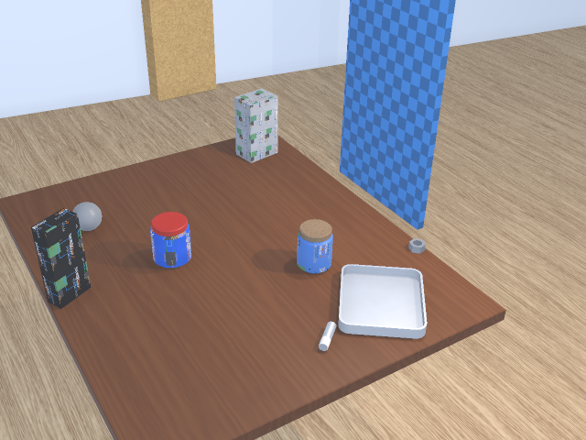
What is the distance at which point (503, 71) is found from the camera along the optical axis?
4.31 metres

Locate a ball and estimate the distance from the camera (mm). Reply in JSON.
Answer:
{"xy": [88, 215], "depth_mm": 1601}

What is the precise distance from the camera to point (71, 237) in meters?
1.38

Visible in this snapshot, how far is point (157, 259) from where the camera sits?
4.993 feet

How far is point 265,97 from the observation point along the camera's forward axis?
1.87 meters

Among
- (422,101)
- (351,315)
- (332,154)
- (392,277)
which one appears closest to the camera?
(351,315)

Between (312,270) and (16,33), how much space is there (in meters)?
2.61

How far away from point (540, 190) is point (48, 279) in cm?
237.3

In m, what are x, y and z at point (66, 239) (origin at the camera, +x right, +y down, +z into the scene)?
(-0.437, 0.038, 1.366)

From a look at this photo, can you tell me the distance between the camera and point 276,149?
196.5 cm

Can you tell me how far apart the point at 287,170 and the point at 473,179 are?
156.5 centimetres

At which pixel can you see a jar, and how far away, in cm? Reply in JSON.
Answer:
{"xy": [314, 246], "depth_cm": 147.7}

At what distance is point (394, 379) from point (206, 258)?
2.934ft

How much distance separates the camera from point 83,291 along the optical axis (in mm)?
1456

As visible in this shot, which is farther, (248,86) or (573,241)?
(248,86)

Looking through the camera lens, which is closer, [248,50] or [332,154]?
[332,154]

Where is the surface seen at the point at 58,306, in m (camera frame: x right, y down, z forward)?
(-0.469, 0.173, 1.416)

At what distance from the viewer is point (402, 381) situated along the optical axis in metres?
2.17

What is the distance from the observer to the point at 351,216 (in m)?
1.71
